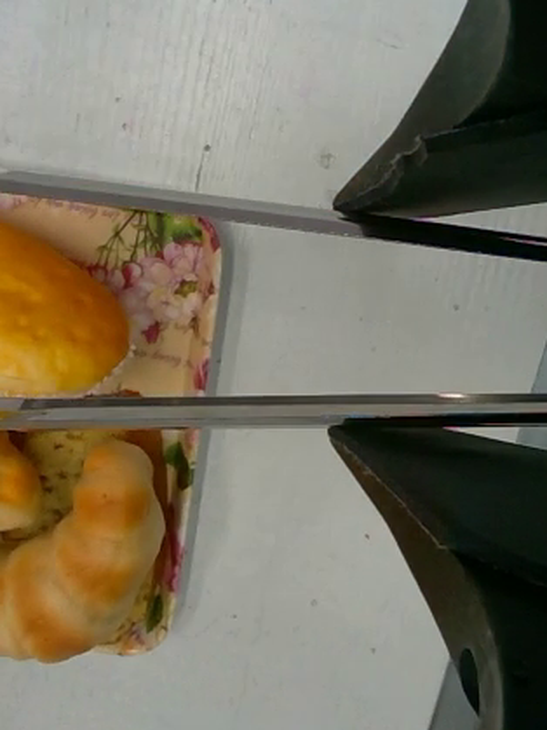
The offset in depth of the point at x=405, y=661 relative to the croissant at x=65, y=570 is 7.9 cm.
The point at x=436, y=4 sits 24.6 cm from the camera.
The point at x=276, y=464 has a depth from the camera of 31.2 cm.
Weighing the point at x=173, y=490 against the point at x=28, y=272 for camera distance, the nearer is the point at x=28, y=272.
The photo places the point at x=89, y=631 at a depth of 26.9 cm.
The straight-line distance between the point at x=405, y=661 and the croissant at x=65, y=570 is 17.4 cm.
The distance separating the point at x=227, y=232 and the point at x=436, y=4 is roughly 12.0 cm.
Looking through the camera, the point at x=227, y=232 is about 27.9 cm away.
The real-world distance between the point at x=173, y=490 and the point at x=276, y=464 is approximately 4.7 cm.
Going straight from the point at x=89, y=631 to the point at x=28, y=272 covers 13.7 cm.
